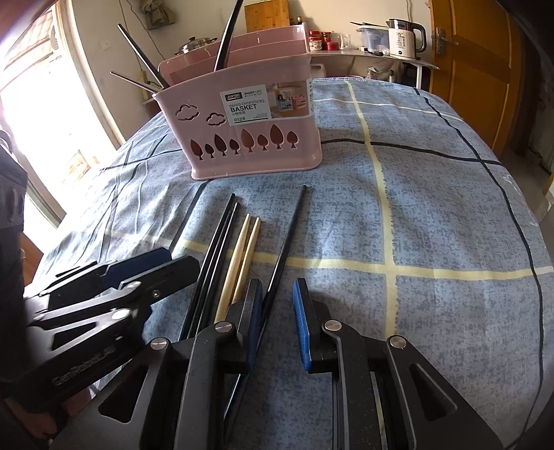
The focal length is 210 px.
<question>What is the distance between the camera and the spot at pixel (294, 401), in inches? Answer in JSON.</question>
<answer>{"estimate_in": 3.4}</answer>
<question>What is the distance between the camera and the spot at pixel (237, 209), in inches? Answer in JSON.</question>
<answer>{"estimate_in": 7.0}</answer>
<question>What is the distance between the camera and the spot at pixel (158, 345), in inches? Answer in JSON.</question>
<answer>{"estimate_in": 2.5}</answer>
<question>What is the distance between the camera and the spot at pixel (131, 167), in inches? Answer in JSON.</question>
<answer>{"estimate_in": 11.6}</answer>
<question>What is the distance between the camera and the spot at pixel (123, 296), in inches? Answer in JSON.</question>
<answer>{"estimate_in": 3.1}</answer>
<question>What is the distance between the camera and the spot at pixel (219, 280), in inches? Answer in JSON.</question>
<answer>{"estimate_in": 5.5}</answer>
